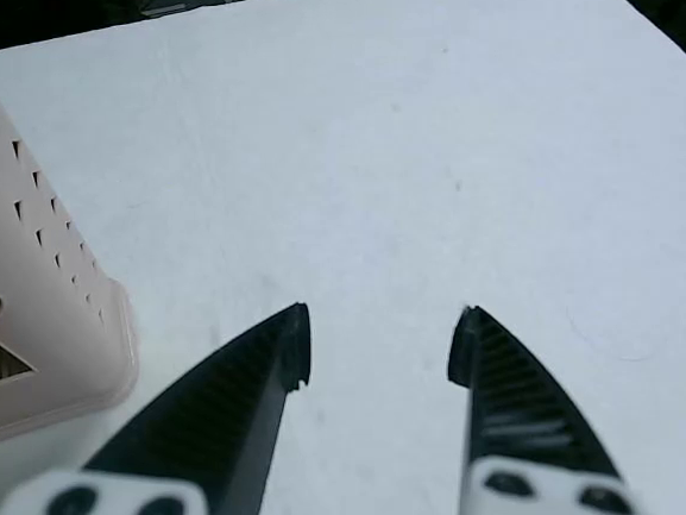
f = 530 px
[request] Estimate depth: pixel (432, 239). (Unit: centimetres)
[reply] ~32.1 centimetres
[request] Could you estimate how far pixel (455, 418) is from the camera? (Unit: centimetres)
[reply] ~26.8 centimetres
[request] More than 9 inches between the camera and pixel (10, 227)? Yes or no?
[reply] No
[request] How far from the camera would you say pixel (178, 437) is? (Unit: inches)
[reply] ~3.6 inches
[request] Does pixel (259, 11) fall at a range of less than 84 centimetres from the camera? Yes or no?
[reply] Yes
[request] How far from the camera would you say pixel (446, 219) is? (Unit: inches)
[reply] ~12.9 inches
